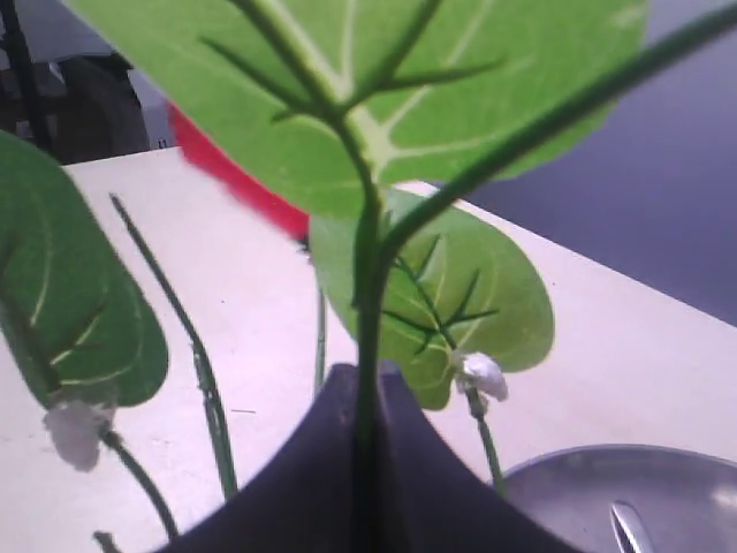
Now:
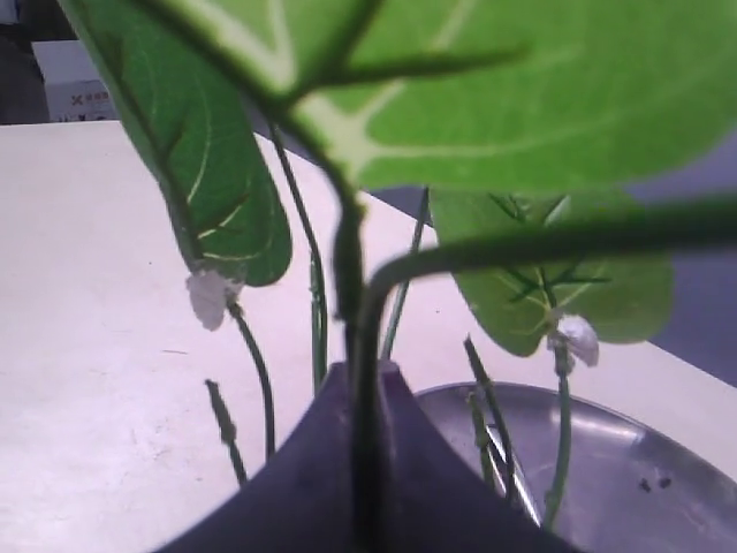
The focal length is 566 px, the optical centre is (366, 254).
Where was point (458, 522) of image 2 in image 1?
on the gripper
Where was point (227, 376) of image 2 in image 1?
hidden
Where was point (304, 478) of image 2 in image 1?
on the gripper
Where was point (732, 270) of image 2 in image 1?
out of view
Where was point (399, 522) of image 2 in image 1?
on the gripper
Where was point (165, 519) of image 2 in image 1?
out of view
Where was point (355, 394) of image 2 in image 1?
on the gripper
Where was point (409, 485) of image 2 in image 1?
on the gripper
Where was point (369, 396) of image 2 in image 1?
on the gripper
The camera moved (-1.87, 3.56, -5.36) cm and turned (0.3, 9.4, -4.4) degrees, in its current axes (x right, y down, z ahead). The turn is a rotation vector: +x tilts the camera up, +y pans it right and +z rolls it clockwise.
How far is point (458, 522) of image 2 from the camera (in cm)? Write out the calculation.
Match in image 1: it moves with the camera, so can't triangulate
Depth ≈ 6.5 cm
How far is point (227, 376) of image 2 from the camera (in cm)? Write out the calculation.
Match in image 1: hidden, so can't triangulate
Depth ≈ 36.3 cm
